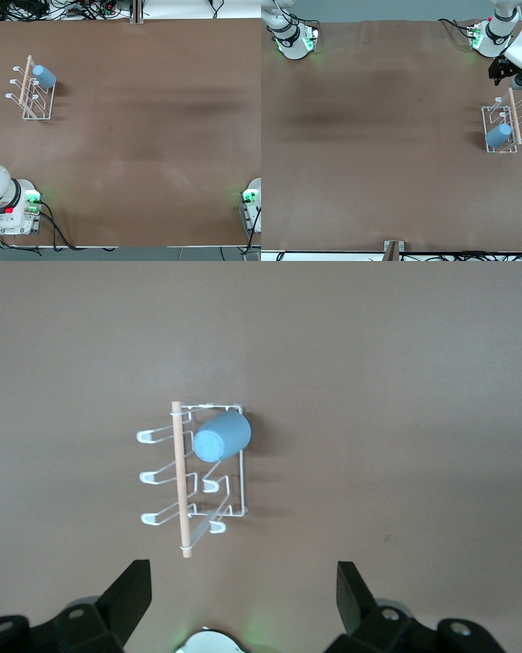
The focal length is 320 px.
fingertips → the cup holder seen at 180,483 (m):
0.348
